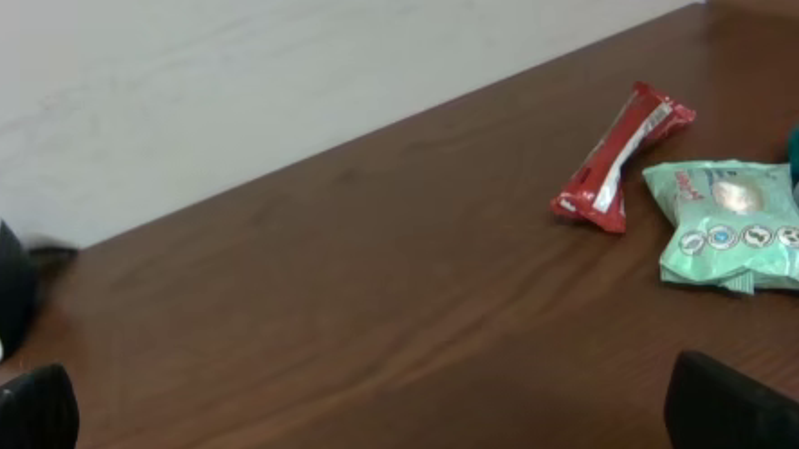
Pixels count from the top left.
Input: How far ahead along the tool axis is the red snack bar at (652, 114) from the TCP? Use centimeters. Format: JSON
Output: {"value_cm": 33.9}
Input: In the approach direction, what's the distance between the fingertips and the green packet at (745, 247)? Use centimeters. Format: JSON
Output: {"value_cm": 18.4}
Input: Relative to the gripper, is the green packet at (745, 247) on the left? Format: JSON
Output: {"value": false}
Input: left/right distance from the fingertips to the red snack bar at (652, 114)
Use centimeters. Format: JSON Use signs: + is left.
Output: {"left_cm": -20.8}
